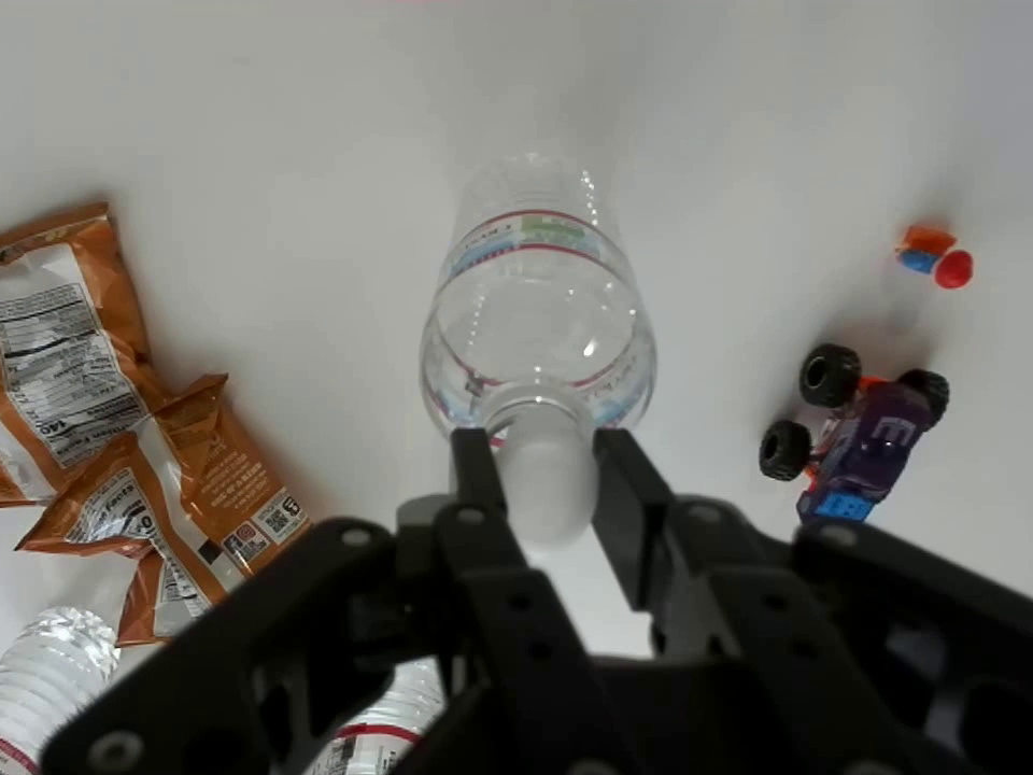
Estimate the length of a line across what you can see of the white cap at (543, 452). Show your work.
Actual size ≈ 3.0 cm
Edge pixels: (533, 404), (563, 542)
Size in the image = √((563 - 533)² + (542 - 404)²) = 141 px
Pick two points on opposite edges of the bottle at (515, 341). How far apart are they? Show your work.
Actual size ≈ 6.3 cm
Edge pixels: (428, 316), (653, 381)
Size in the image = √((653 - 428)² + (381 - 316)²) = 234 px
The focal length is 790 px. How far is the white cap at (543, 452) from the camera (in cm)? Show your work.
Distance from the camera = focal length · actual size / size in the image = 790 · 3.0 / 141 = 16.8 cm
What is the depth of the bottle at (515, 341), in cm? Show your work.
Distance from the camera = focal length · actual size / size in the image = 790 · 6.3 / 234 = 21.3 cm
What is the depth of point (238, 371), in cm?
39.3
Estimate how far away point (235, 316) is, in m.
0.380
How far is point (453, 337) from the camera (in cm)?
20.6
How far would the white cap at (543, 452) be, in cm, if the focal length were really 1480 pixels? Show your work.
Distance from the camera = focal length · actual size / size in the image = 1480 · 3.0 / 141 = 31.5 cm
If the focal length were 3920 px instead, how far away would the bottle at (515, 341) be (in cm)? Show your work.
Distance from the camera = focal length · actual size / size in the image = 3920 · 6.3 / 234 = 105.5 cm
